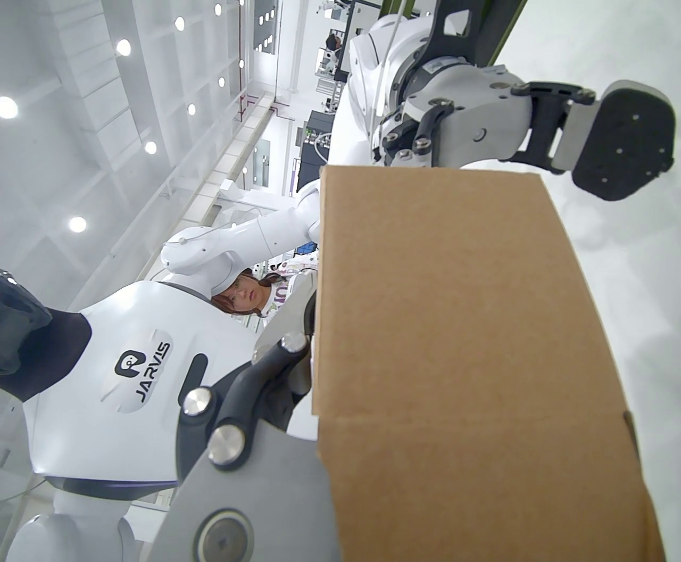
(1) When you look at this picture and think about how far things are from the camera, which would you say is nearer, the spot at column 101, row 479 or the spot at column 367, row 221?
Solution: The spot at column 367, row 221
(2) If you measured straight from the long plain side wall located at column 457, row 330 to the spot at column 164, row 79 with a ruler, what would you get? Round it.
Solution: Approx. 6.49 m
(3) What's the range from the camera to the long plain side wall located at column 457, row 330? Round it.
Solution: Approx. 0.06 m
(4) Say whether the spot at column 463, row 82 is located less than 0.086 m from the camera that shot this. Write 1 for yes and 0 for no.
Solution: 0
